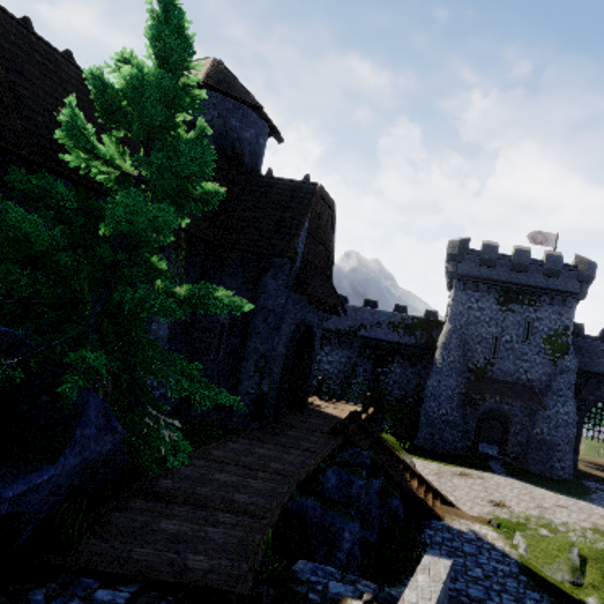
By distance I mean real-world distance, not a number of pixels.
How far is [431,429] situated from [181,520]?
3333 centimetres

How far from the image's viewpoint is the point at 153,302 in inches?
313

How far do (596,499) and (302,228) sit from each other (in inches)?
1128

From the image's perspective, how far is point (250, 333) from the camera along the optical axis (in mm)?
18187

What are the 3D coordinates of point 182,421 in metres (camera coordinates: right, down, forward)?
(-3.87, 4.02, 18.58)

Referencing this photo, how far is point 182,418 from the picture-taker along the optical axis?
18.6 m

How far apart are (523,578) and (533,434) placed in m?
27.5

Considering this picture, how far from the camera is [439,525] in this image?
671 inches

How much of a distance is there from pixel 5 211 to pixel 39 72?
551cm

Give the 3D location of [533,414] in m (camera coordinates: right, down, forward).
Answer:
(18.31, 8.91, 38.83)

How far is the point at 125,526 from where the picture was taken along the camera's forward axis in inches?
363

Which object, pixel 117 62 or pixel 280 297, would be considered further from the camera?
pixel 280 297

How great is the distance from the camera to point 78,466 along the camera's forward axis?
7583 mm

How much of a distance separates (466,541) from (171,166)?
14.0 meters

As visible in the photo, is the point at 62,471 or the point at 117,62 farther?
the point at 117,62

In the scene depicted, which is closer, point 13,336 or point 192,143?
point 13,336

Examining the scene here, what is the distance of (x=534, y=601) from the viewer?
1254 centimetres

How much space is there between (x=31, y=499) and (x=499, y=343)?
3822 cm

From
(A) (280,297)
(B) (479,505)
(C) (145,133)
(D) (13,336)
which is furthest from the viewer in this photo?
(B) (479,505)

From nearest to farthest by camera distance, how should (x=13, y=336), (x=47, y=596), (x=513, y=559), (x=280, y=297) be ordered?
(x=47, y=596), (x=13, y=336), (x=513, y=559), (x=280, y=297)

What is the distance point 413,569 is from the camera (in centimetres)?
1350

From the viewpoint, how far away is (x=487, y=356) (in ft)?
132

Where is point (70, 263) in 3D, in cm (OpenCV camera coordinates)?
(-342, -59, 854)
